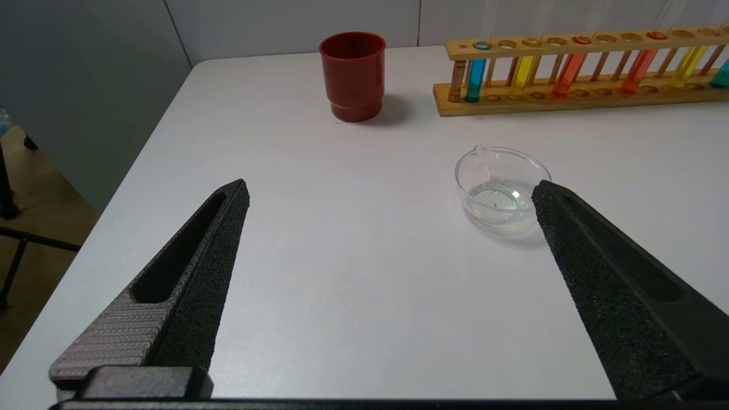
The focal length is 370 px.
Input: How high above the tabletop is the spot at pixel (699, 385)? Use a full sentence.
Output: The spot at pixel (699, 385) is 21 cm above the tabletop.
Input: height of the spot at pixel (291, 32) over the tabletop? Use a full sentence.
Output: The spot at pixel (291, 32) is 3 cm above the tabletop.
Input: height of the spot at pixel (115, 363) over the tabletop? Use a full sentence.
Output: Measured up from the tabletop, the spot at pixel (115, 363) is at 22 cm.
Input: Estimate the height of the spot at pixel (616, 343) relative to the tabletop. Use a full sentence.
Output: Measured up from the tabletop, the spot at pixel (616, 343) is at 20 cm.
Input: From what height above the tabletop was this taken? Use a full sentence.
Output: The camera is 29 cm above the tabletop.
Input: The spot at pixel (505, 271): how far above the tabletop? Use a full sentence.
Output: Relative to the tabletop, the height of the spot at pixel (505, 271) is 0 cm.
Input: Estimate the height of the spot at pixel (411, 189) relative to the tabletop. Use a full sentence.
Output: Measured up from the tabletop, the spot at pixel (411, 189) is at 0 cm.
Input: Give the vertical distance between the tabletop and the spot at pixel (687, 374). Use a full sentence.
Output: Measured up from the tabletop, the spot at pixel (687, 374) is at 21 cm.
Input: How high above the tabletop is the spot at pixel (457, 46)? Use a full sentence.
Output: Measured up from the tabletop, the spot at pixel (457, 46) is at 9 cm.
